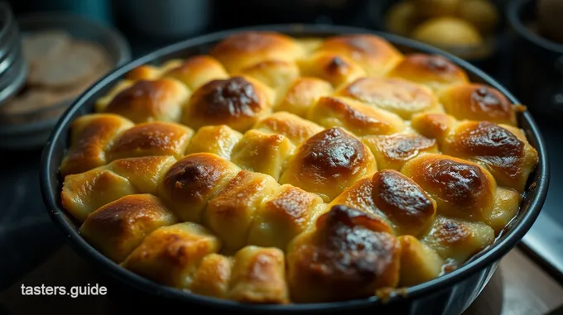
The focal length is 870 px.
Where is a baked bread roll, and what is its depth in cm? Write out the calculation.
Pixel: (295, 170)
Opposite edges: (60, 174), (537, 160)
Size in pixels = √((537 - 60)² + (174 - 160)²) = 477 px
Real size ≈ 22.5 cm
Distance = focal length × real size / size in pixels = 870 × 22.5 / 477 = 41.0 cm
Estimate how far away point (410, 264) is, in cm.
37.3
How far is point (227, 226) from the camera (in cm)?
38.5
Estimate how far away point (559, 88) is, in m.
0.554
